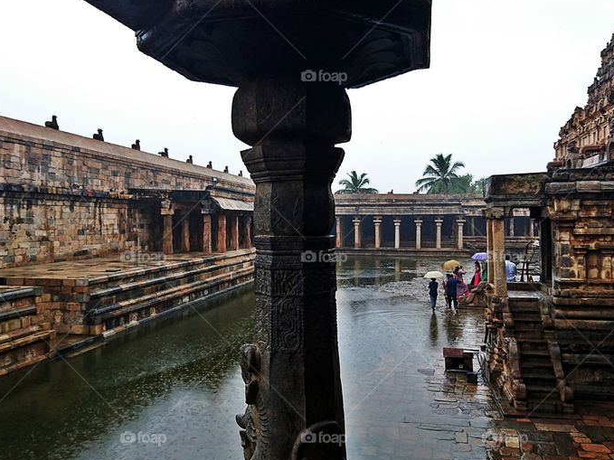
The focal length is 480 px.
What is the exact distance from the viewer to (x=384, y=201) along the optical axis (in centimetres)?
3457

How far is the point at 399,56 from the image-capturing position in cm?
260

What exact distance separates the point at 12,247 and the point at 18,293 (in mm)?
5188

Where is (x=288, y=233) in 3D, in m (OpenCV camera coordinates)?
(-0.10, 0.02, 2.53)

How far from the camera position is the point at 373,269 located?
25091mm

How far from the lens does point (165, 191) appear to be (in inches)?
754

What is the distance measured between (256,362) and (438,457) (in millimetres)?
3746

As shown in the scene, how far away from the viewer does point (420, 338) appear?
11.0m

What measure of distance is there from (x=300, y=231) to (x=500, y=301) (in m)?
6.46

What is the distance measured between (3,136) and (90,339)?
7.49 m

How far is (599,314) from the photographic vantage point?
25.1 ft

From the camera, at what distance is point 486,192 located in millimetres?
8404

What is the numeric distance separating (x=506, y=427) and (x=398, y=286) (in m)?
12.9

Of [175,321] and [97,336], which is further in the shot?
[175,321]

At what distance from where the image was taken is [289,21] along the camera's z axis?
2.09 metres

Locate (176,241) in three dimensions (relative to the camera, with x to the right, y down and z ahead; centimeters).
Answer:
(-595, 54, 2176)

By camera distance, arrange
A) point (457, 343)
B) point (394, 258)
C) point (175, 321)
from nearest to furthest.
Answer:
1. point (457, 343)
2. point (175, 321)
3. point (394, 258)

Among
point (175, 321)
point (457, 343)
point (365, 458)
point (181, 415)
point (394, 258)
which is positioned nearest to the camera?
point (365, 458)

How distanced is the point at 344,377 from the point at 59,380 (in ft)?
16.4

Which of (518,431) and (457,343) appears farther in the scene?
(457,343)

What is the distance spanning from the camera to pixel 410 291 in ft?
58.4

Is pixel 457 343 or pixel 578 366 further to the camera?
pixel 457 343

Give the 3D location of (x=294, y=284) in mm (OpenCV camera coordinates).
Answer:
(-67, 287, 2517)
